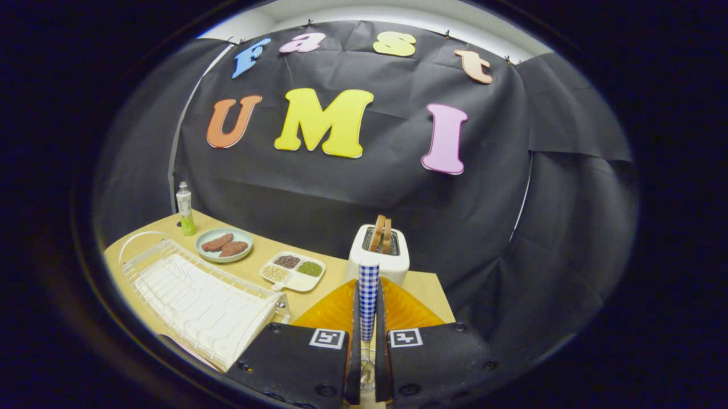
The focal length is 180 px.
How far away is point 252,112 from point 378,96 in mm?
534

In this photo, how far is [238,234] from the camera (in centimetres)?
52.8

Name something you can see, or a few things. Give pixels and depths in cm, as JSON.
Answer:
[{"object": "spoon", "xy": [368, 301], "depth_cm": 10.8}]

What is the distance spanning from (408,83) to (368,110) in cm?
22.0

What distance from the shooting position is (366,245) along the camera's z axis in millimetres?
384

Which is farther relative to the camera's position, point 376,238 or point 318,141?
point 318,141

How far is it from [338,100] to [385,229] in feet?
1.817

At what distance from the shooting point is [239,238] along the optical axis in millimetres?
511

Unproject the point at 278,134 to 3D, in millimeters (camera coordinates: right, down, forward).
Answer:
(-342, -324, 579)

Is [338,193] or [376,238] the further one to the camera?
[338,193]

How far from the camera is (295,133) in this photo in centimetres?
58.1

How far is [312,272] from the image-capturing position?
1.490 ft

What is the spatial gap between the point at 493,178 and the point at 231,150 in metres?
1.096

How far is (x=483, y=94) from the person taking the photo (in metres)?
0.511

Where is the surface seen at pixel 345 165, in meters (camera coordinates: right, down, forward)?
(-0.080, -0.172, 0.603)

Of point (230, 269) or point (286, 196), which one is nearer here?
point (230, 269)

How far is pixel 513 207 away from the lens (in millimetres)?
604

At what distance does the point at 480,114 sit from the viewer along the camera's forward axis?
53.6 cm
